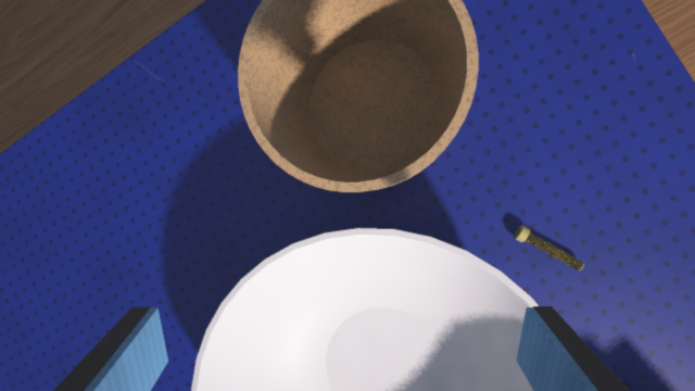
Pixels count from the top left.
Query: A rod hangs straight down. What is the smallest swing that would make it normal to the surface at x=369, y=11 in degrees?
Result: 84 deg
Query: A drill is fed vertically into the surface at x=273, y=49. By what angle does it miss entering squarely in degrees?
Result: 88 deg
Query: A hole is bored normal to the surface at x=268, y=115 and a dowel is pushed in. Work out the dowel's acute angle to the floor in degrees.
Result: 1 deg
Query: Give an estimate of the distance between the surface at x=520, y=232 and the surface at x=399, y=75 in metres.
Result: 0.120 meters
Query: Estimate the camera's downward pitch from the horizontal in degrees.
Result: 79 deg
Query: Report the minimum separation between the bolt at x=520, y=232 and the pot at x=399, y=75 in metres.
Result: 0.068 meters
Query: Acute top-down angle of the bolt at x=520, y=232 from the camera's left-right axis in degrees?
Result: 30 deg
